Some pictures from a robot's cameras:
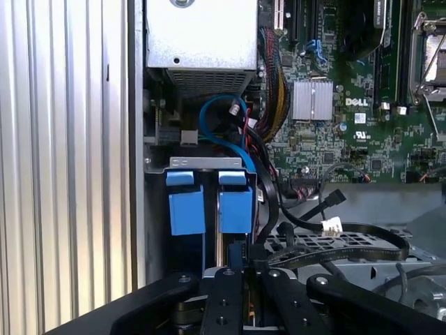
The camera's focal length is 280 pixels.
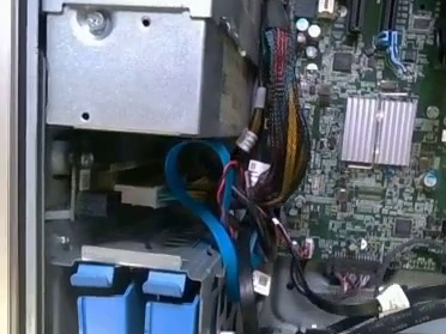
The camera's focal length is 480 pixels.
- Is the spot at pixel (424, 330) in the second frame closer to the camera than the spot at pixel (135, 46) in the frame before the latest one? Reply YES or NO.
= NO
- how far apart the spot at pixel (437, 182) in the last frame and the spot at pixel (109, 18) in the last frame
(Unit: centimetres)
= 22.7
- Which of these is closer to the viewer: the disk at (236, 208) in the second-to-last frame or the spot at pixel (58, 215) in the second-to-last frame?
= disk at (236, 208) in the second-to-last frame
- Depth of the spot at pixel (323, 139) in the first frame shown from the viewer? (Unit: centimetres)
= 31.0
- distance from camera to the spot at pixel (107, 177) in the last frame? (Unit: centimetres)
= 24.3
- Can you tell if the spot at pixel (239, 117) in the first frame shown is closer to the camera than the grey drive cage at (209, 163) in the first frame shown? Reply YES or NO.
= NO
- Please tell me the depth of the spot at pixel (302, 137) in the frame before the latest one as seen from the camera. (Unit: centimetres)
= 30.8
